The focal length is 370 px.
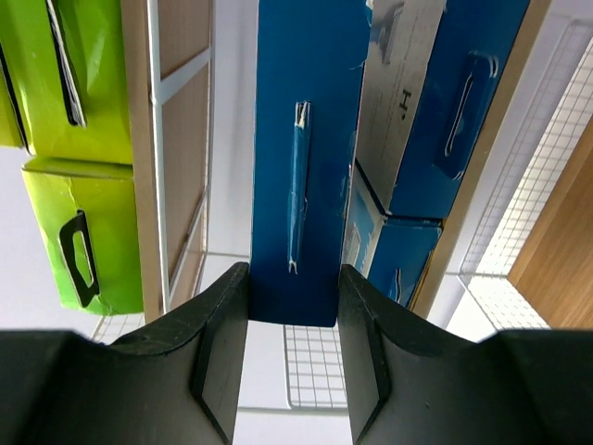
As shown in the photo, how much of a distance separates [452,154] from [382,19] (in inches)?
4.30

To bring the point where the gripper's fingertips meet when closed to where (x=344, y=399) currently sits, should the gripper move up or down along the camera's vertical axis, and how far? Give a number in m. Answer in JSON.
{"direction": "down", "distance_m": 0.126}

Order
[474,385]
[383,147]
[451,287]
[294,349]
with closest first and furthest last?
[474,385], [383,147], [294,349], [451,287]

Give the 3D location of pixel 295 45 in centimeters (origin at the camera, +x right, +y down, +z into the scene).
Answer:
(0.0, -5.6, 11.7)

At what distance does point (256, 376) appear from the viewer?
0.991ft

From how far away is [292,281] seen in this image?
136 millimetres

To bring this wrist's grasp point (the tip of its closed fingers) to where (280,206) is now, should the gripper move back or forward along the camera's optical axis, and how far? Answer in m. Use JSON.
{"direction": "back", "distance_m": 0.019}

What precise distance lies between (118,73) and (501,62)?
0.164 meters

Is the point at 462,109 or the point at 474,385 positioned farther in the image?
the point at 462,109

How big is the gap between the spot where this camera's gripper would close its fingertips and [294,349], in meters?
0.207

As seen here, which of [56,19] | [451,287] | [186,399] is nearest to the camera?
[186,399]

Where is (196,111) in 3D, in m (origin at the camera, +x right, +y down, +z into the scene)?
(-0.076, -0.085, 0.284)

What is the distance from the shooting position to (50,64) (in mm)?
152

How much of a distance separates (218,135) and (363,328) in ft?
1.268

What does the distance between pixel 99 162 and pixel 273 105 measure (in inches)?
4.24

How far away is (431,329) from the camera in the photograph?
79 millimetres

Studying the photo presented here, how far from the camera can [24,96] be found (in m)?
0.160

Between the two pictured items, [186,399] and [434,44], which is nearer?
[186,399]

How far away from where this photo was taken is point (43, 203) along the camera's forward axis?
0.595ft

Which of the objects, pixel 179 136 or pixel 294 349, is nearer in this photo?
pixel 179 136

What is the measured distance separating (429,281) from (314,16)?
16.3 centimetres

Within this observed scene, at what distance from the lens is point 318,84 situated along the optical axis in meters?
0.120

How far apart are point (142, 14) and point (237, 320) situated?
0.123 metres

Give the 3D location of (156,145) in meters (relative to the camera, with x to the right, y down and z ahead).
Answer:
(-0.064, -0.035, 0.167)

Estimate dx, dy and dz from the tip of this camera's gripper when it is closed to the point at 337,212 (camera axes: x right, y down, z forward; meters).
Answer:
(0.018, -0.022, -0.020)

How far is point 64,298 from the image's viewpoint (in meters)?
0.216

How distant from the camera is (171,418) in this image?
61 mm
